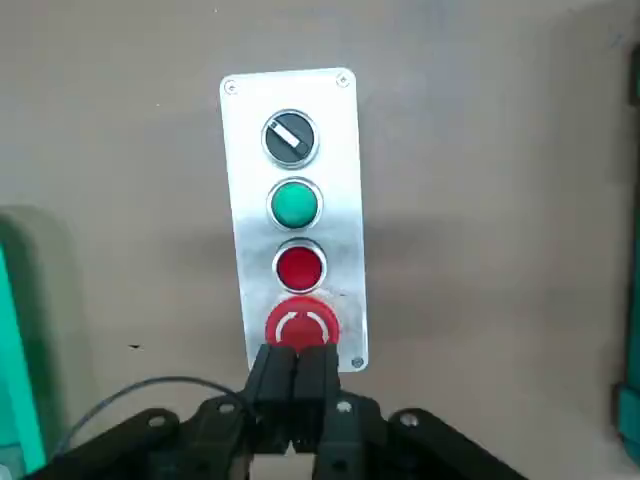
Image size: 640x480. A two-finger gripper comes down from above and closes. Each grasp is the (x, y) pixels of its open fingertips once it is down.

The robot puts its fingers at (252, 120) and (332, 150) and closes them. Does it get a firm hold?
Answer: Yes

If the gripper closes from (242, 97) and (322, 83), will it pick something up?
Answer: No

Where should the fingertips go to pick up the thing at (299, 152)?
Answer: [[246, 160], [336, 119]]

